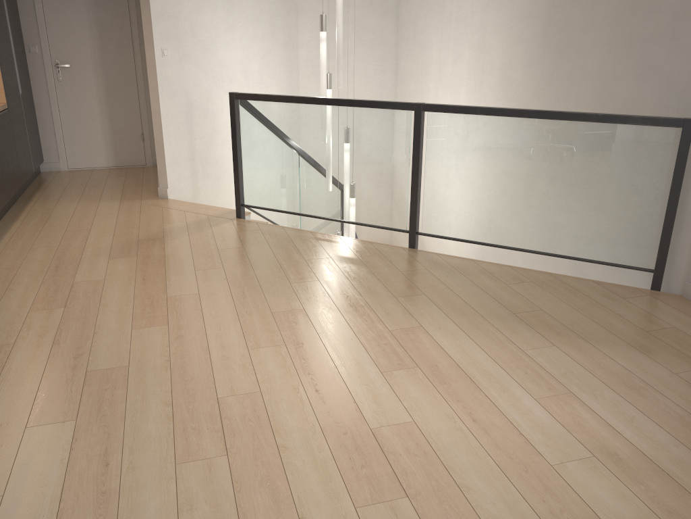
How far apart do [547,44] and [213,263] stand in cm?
294

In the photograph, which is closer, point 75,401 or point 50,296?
point 75,401

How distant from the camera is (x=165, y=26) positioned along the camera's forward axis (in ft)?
16.8

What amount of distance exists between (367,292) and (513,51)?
268 cm

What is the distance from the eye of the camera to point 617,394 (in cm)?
252

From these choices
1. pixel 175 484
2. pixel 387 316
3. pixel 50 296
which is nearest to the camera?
pixel 175 484

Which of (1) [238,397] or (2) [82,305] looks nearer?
(1) [238,397]

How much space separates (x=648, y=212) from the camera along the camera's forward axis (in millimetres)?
3472

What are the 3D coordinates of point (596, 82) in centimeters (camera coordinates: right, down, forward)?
(169, -118, 401)

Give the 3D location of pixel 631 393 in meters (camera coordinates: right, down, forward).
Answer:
(1.21, 0.57, 2.52)

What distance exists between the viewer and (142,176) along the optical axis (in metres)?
6.38

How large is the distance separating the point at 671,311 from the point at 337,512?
92.6 inches

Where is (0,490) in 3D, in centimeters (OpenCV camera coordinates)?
(-113, 76, 197)

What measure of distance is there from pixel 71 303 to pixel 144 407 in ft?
4.05

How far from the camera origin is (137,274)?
3.76 meters

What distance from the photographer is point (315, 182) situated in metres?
4.50

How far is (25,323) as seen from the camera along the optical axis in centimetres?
311

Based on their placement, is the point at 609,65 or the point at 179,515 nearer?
the point at 179,515

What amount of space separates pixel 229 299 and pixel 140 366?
79 centimetres

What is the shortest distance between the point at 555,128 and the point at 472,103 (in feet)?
7.13

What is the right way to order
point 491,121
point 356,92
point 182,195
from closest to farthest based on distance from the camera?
point 491,121 < point 182,195 < point 356,92

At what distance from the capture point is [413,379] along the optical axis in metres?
2.62

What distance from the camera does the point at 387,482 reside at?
201 centimetres
